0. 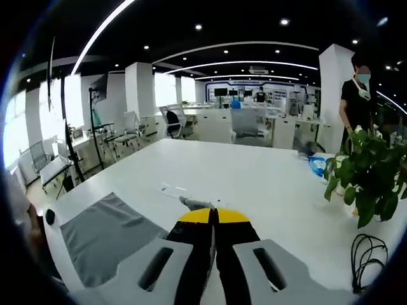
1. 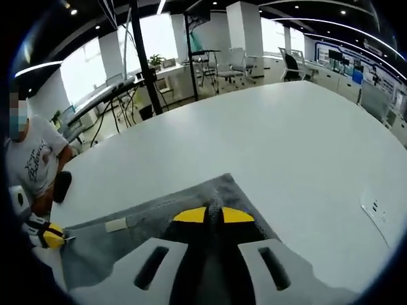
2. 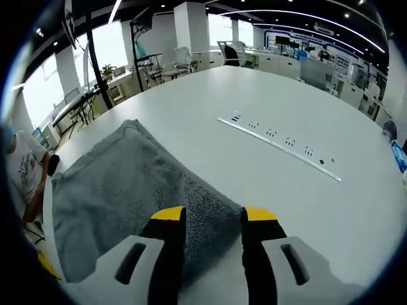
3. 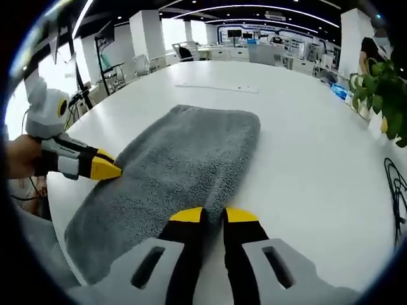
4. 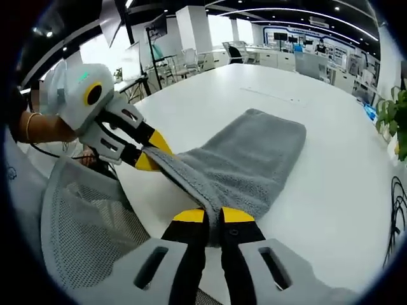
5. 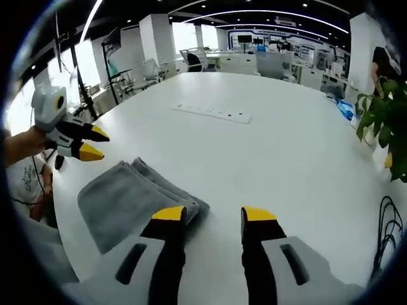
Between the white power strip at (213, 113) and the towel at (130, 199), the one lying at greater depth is the white power strip.
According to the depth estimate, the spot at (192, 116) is 0.40 metres from the camera.
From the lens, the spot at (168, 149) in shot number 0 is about 0.93 metres away.
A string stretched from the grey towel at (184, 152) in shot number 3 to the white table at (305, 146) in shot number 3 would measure 0.20 metres.
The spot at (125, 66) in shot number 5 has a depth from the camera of 3.22 metres.
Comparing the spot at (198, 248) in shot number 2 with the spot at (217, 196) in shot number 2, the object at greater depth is the spot at (217, 196) in shot number 2.
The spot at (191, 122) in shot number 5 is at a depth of 0.38 metres.
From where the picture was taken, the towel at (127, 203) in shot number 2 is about 0.15 metres away.
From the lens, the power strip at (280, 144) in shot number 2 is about 0.22 metres away.
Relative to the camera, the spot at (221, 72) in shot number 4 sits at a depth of 0.83 metres.
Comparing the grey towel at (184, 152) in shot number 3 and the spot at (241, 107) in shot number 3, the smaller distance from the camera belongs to the grey towel at (184, 152) in shot number 3.
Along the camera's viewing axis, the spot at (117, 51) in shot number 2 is 2.58 metres out.
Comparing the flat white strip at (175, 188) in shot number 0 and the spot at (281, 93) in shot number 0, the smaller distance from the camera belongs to the flat white strip at (175, 188) in shot number 0.
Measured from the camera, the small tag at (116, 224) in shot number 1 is 0.12 metres away.
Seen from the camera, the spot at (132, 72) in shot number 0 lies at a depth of 3.41 metres.
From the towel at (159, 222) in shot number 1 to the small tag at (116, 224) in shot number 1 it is 0.07 metres.
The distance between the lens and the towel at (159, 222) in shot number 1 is 0.13 metres.
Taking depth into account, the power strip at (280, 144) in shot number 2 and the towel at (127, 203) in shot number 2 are 0.27 metres apart.
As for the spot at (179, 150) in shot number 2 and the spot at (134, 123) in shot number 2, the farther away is the spot at (134, 123) in shot number 2.
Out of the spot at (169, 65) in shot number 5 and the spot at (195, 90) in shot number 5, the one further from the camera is the spot at (169, 65) in shot number 5.
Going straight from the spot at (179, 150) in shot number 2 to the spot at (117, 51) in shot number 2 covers 4.79 metres.
